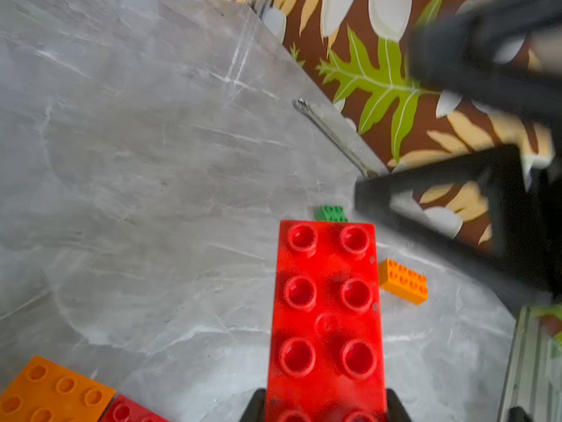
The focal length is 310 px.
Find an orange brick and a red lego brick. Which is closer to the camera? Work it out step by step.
Orange brick: pixel (53, 404), depth ≈ 17.4 cm
Red lego brick: pixel (325, 394), depth ≈ 8.0 cm
Compare the depths: 8.0 < 17.4
Answer: red lego brick
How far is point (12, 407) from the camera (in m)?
0.17
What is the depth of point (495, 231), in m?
0.13
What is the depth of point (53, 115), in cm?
27.7
